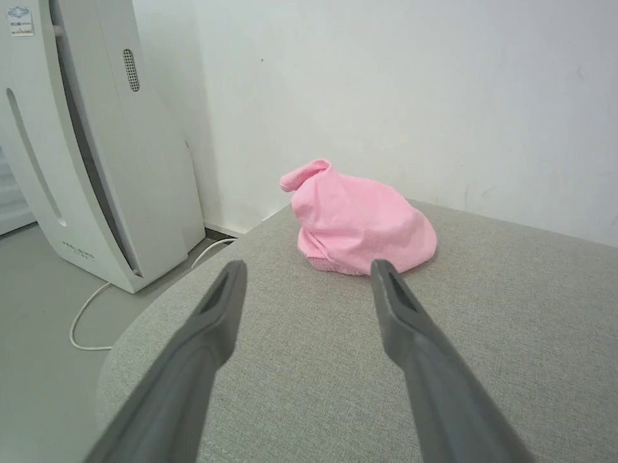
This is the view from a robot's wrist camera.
farther from lens, the surface at <544, 309> or the surface at <588, 39>: the surface at <588, 39>
camera-to-surface at <549, 360> distance: 0.257 metres
the surface at <587, 127> distance from lens: 0.511 metres
nearer item, the surface at <579, 79> vs the surface at <182, 383>: the surface at <182, 383>
distance from camera to the surface at <6, 415>: 0.625 metres
est. distance the surface at <549, 360> to the surface at <587, 127>: 0.474 metres
spatial distance the surface at <544, 309> to the surface at <588, 39>: 0.465 metres
